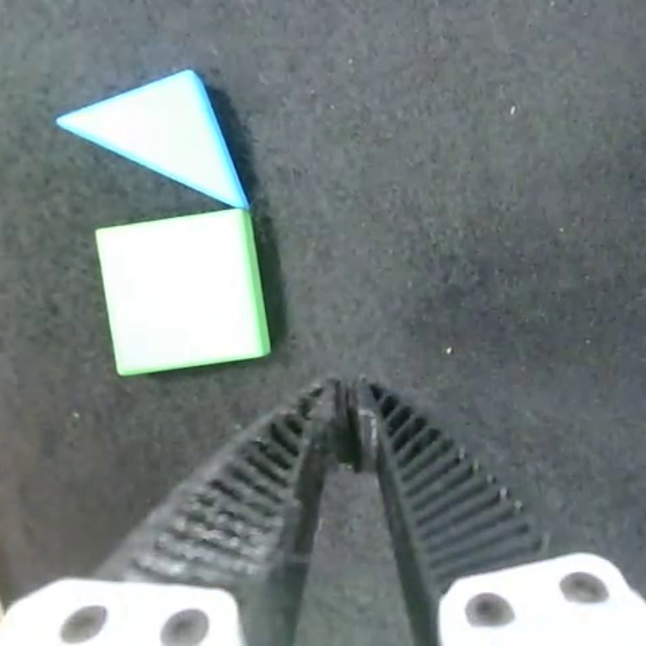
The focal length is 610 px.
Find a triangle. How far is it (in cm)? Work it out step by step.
Position in the image: (158, 128)
Edges: (150, 168), (195, 71)
Size in the image = √((195 − 150)² + (168 − 71)²) = 107 px
Real size ≈ 2.4 cm
Distance = focal length × real size / size in the image = 610 × 2.4 / 107 = 13.7 cm
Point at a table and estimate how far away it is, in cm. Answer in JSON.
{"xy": [580, 203], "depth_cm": 14.6}
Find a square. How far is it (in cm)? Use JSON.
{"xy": [183, 290], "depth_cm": 14.3}
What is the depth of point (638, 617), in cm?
7.3
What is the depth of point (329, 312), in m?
0.15
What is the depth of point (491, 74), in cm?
14.6
